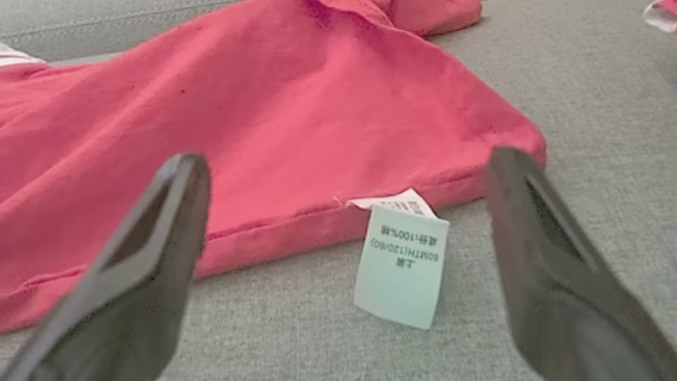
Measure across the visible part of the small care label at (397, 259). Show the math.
Actual size ~ 2.6 cm
Edges: (360, 259), (445, 260)
Size in pixels = sqrt((445 - 360)**2 + (260 - 259)**2) = 85 px
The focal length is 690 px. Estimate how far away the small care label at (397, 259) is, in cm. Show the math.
Depth = focal length * actual size / size in pixels = 690 * 2.6 / 85 = 21.1 cm
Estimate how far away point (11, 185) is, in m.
0.265
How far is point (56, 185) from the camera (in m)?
0.250
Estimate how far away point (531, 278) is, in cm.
8.5
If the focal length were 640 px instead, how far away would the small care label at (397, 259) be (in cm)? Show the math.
Depth = focal length * actual size / size in pixels = 640 * 2.6 / 85 = 19.6 cm
